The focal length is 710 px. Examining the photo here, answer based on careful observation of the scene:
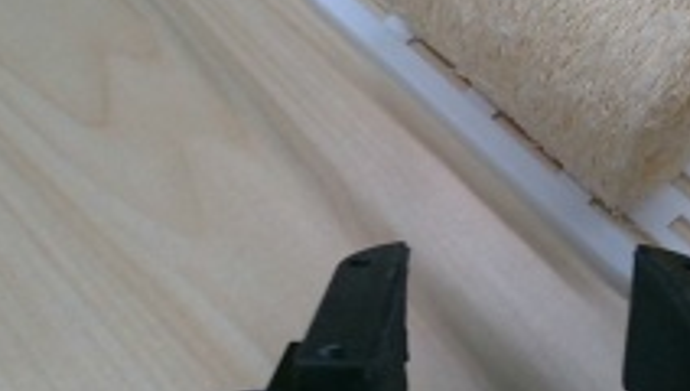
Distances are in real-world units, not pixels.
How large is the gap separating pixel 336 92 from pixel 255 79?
0.021 metres

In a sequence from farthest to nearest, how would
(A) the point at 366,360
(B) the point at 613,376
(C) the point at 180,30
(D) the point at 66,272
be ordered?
1. (C) the point at 180,30
2. (D) the point at 66,272
3. (B) the point at 613,376
4. (A) the point at 366,360

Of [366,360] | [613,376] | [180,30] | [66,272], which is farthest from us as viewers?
[180,30]

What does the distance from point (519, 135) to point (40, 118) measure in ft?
0.388

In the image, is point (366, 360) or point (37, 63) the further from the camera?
point (37, 63)

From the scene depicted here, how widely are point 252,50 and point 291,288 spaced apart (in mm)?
69

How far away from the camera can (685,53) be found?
0.119m

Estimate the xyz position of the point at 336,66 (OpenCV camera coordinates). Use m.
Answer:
(-0.001, -0.032, 0.185)

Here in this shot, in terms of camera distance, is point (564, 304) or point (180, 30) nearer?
point (564, 304)

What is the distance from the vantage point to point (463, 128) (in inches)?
6.51

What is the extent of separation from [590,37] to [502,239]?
0.156 feet

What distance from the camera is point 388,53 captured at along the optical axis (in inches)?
7.05

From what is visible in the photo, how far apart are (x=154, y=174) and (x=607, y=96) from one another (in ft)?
0.346

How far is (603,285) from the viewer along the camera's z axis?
0.145 m

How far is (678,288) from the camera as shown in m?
0.080

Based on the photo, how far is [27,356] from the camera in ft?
0.514

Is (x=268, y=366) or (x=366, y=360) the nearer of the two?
(x=366, y=360)

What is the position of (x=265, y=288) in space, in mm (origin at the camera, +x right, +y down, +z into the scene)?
(-17, 20, 156)

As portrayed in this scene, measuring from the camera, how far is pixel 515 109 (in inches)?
5.88

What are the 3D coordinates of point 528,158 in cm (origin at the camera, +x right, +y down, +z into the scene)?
(4.2, -0.9, 15.9)

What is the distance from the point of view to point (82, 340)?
157 mm

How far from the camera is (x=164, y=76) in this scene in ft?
0.627

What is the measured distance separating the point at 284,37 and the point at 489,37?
6.6 centimetres
